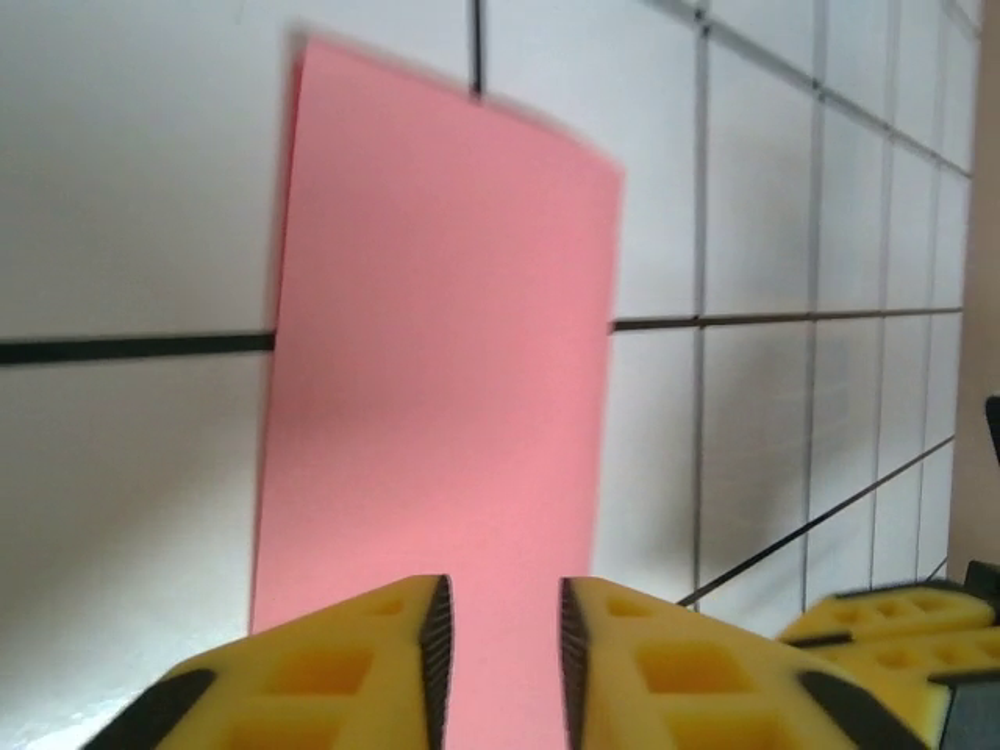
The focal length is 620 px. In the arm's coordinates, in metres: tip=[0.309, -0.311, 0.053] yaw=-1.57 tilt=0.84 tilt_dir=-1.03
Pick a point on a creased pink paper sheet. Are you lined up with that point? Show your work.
Creased pink paper sheet: pixel (432, 438)
Going straight down, the gripper lands at: (347, 533)
Gap right in the picture: about 0.022 m
Gap up in the picture: about 0.017 m
Picture right, in the arm's axes = (cos(yaw), sin(yaw)) = (cos(-1.57), sin(-1.57)) = (0.001, -1.000)
Picture up, in the arm's axes = (-sin(yaw), cos(yaw)) = (1.000, 0.001)
Move = gap right * picture right + gap up * picture up = 0.022 * (0.001, -1.000) + 0.017 * (1.000, 0.001) = (0.017, -0.022) m
Target = tip + move = (0.309, -0.311) + (0.017, -0.022) = (0.326, -0.333) m
Length of the move = sqrt(0.017^2 + (-0.022)^2) = 0.028 m
Lined up (within 0.02 m)? 0.028 >= 0.02, so no
